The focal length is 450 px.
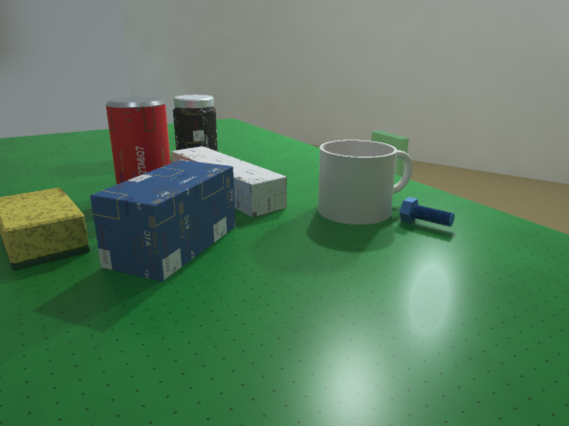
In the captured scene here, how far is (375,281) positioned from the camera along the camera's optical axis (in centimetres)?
37.8

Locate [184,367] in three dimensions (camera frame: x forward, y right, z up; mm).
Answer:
(280, -62, -95)

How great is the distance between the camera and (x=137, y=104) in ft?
1.64

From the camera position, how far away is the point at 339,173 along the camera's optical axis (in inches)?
18.84

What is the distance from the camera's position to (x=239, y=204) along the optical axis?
52.5 centimetres

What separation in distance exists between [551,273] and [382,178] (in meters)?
0.18

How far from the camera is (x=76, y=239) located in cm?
41.6

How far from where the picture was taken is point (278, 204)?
529mm

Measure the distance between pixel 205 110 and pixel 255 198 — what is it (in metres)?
0.26

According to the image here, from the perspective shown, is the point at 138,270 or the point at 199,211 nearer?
the point at 138,270

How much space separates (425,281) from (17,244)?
34.7 centimetres

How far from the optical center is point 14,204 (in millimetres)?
435

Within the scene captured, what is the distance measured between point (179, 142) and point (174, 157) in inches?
3.49

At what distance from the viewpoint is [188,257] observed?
408 mm

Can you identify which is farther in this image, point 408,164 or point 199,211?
point 408,164

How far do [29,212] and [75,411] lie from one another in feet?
0.77

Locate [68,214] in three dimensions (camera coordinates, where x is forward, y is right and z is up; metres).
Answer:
(0.412, -0.196, -0.001)

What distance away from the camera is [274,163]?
0.73 meters

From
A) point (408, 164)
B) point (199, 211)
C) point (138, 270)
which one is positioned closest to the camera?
point (138, 270)

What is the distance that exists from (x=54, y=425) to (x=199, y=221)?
0.687ft

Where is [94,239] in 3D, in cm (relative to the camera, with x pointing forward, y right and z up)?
(45.5, -19.0, -2.6)

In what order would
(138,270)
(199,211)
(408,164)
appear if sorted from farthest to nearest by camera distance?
(408,164) > (199,211) > (138,270)
